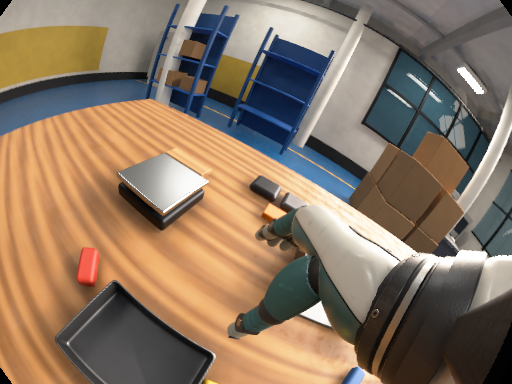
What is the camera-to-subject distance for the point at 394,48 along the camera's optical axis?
2.816m

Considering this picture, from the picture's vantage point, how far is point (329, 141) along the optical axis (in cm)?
459.3

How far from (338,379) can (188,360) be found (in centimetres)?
24.8

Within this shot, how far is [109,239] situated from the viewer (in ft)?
0.783

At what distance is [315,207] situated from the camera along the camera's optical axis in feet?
0.428

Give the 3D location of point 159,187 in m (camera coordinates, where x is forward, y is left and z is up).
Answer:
(0.310, 0.176, 0.008)

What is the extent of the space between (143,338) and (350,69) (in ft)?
17.595

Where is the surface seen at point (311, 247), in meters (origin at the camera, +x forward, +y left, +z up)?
(0.099, -0.031, -0.031)

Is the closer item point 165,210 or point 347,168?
point 165,210

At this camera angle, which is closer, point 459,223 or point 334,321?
point 334,321

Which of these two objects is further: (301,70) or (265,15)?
(265,15)

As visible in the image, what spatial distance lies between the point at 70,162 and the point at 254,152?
2.169ft

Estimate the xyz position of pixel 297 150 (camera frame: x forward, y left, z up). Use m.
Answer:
(4.043, -0.928, 0.928)

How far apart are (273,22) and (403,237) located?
224.37 inches

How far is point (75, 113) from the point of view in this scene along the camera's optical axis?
1.501 feet

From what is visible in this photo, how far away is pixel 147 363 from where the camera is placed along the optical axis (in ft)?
0.426

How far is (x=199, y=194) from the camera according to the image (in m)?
0.385

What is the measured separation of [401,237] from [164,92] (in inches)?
174.97

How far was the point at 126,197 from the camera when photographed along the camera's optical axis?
30.3cm

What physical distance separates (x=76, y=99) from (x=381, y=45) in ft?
22.847

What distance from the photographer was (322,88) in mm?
3616

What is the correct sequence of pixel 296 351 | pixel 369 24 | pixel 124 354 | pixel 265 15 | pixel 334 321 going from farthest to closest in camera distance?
pixel 265 15
pixel 369 24
pixel 296 351
pixel 124 354
pixel 334 321

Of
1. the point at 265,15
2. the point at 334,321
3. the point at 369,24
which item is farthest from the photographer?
the point at 265,15
